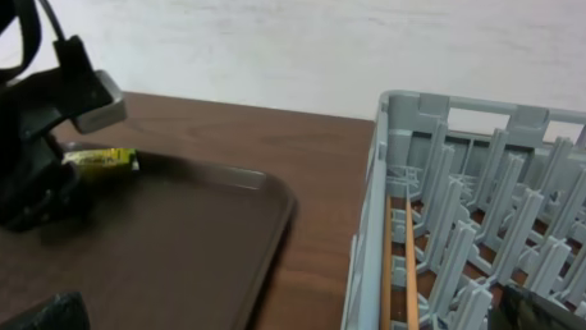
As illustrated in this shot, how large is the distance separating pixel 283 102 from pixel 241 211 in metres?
0.26

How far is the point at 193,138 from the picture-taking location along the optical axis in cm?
52.8

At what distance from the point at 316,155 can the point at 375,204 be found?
0.26 m

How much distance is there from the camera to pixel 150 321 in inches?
11.18

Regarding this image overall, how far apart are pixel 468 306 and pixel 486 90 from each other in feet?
1.40

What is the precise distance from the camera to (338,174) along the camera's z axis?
473 mm

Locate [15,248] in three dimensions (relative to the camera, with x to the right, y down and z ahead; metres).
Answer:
(-0.230, 0.070, 0.336)

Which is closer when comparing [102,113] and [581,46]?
[102,113]

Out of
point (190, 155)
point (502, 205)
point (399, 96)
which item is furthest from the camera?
point (190, 155)

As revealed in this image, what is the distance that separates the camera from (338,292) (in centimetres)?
32.1

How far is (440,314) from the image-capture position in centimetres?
28.2

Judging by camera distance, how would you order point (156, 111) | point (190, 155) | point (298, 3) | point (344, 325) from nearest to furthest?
point (344, 325)
point (190, 155)
point (298, 3)
point (156, 111)

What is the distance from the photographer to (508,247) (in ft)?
1.03

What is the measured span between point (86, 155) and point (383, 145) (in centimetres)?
31.1

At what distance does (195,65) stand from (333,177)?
0.29 metres

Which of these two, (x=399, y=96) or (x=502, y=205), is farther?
(x=399, y=96)

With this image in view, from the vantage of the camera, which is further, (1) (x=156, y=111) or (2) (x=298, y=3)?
(1) (x=156, y=111)

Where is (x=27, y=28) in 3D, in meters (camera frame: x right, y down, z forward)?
(-0.173, -0.089, 0.266)

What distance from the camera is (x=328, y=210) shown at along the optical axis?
0.41 m

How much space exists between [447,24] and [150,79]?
430 millimetres

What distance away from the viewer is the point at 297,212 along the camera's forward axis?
1.334 feet

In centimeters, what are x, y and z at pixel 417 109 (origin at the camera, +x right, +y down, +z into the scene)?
(12.9, -5.8, 43.4)

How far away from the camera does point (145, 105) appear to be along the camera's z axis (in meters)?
0.61
